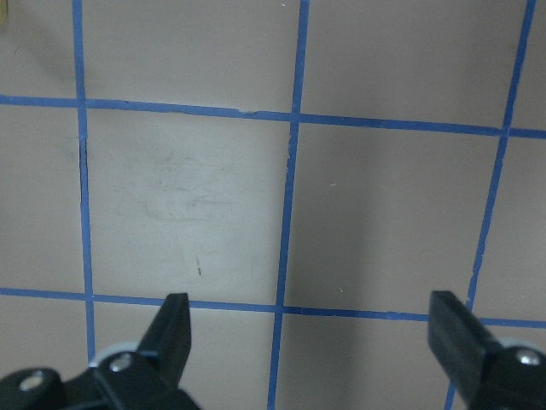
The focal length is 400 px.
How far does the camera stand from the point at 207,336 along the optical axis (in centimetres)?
51.5

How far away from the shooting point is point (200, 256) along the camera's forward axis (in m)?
0.489

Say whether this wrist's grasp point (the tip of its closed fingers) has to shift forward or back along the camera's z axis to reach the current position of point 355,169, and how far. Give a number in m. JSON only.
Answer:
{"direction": "forward", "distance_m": 0.305}

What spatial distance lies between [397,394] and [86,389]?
53.0cm

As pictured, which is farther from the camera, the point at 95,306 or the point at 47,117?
the point at 95,306

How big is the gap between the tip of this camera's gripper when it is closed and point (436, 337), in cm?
4.8

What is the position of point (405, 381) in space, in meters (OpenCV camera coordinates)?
(0.168, 0.237, 0.532)

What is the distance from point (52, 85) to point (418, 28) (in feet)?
1.330

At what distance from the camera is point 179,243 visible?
1.592ft

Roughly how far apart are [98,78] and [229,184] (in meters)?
0.185

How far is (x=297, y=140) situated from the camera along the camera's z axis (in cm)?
45.6

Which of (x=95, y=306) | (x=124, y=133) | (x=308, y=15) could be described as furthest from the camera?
(x=95, y=306)

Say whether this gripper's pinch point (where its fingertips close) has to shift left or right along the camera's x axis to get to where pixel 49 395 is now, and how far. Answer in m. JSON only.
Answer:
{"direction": "left", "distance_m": 0.064}

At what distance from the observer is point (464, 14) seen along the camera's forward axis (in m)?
0.425

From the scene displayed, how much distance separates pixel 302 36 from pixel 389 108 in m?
0.124

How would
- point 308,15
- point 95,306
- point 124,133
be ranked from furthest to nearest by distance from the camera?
point 95,306, point 124,133, point 308,15

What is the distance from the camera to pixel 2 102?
0.445 meters

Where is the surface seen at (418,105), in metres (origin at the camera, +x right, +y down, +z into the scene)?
(0.155, -0.110, 0.447)

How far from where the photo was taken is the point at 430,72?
1.439ft

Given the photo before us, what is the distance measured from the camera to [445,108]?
17.63 inches

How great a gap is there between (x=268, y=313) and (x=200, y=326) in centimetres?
8.9

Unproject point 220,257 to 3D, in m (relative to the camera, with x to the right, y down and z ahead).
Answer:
(-0.073, 0.066, 0.489)

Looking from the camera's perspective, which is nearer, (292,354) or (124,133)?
(124,133)

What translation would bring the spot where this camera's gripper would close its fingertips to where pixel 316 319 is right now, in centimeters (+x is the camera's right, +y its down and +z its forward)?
(3.6, 10.8, 35.0)

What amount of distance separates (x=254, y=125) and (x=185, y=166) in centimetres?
9.3

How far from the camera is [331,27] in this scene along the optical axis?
428 mm
